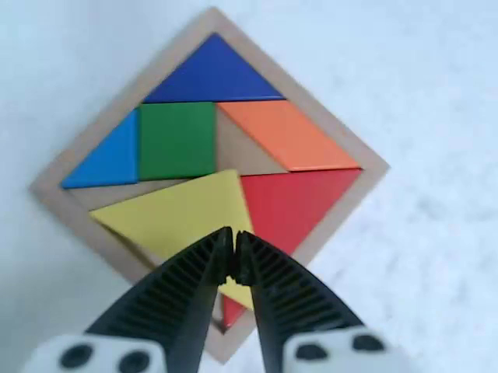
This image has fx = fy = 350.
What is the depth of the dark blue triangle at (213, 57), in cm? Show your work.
Real span ≈ 3.4 cm
Endpoints: (213, 33), (214, 101)
Span in pixels = sqrt((214 - 213)^2 + (101 - 33)^2) = 68 px
Distance from the camera = focal length * real span / span in pixels = 350 * 3.4 / 68 = 17.5 cm
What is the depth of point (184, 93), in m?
0.167
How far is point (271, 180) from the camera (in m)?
0.166
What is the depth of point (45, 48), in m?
0.168
